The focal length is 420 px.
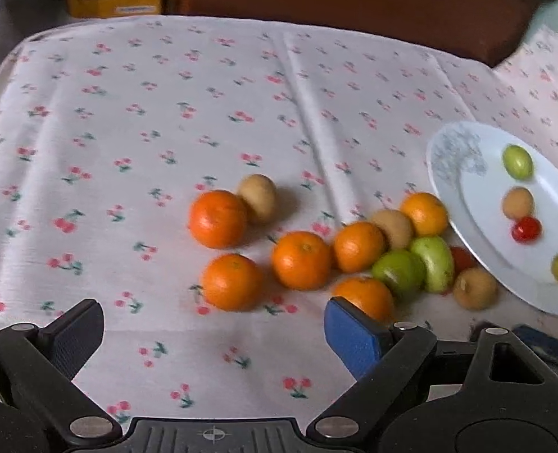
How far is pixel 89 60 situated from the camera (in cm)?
31.6

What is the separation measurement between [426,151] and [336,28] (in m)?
0.19

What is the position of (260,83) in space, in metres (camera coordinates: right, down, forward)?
(-0.014, -0.122, 0.345)

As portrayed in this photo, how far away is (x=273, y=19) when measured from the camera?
41.7 centimetres

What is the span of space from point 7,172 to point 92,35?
0.18 m

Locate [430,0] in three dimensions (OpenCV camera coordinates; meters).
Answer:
(0.186, -0.257, 0.417)

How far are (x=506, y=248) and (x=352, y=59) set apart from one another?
0.797ft

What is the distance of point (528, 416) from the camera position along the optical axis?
61 millimetres

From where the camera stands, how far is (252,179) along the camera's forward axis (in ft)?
0.81

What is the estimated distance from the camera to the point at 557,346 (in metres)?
0.24

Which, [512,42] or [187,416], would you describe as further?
[512,42]

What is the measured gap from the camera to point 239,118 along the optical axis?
31.2 cm

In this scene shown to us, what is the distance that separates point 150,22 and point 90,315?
0.34 metres

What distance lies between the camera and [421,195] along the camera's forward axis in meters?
0.27

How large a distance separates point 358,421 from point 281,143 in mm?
257

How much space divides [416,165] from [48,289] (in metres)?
0.28

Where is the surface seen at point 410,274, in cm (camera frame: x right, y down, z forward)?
(7.6, 2.8, 23.1)

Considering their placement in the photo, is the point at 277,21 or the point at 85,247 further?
the point at 277,21

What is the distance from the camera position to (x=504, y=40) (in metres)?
0.47

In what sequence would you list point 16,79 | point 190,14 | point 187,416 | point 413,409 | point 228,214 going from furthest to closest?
point 190,14, point 16,79, point 228,214, point 187,416, point 413,409

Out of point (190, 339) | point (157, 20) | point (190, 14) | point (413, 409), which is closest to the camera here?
point (413, 409)

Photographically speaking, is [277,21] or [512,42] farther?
[512,42]

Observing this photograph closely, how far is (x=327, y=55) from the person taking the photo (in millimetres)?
398
